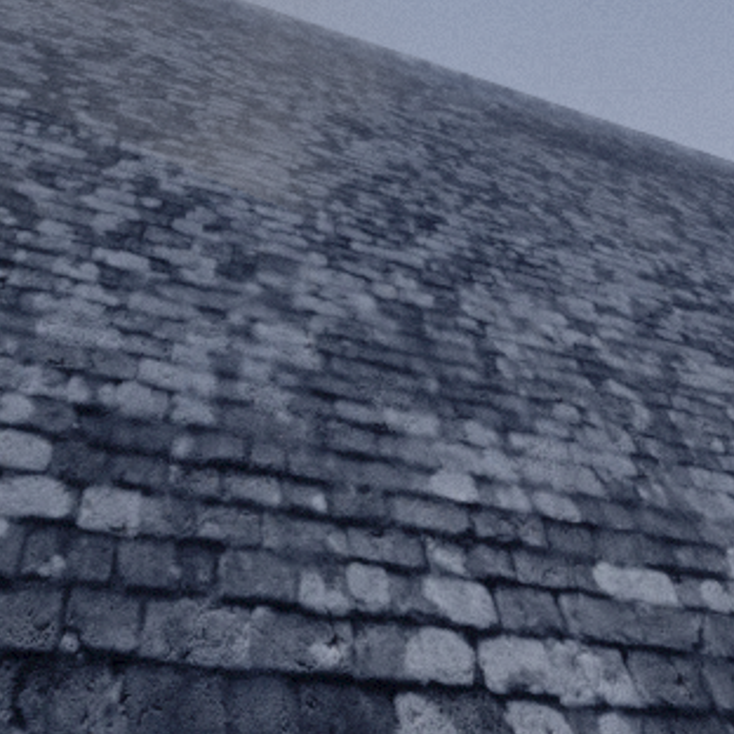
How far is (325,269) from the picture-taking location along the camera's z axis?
219 inches

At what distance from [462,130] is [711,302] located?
3367mm

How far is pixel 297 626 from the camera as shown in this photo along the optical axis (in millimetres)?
3559

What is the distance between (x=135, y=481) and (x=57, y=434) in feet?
1.49

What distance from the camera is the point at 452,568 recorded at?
163 inches

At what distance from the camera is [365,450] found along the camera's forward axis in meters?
4.47

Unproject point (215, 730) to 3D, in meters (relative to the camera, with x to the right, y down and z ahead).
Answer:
(-0.60, 1.38, 3.11)

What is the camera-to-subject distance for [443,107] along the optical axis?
368 inches

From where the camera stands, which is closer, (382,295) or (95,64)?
(382,295)

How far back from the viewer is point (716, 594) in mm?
4824

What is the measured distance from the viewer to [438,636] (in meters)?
3.83

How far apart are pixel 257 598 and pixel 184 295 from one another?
2.03 meters

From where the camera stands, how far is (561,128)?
10.4 metres

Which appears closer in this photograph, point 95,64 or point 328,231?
point 328,231

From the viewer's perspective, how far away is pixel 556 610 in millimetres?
4240

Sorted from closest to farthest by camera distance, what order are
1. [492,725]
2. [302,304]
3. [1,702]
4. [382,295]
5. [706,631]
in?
[1,702], [492,725], [706,631], [302,304], [382,295]

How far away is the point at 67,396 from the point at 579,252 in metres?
5.26

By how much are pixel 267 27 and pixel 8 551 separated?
786 centimetres

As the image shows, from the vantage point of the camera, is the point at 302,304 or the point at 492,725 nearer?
the point at 492,725

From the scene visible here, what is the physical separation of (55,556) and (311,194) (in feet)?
12.7

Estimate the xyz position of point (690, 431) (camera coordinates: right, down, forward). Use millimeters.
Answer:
(2405, 437, 5959)

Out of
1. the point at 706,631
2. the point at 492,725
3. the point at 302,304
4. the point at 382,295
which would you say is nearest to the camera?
the point at 492,725

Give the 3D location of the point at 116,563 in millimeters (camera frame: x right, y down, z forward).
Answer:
(-1113, 842, 3396)
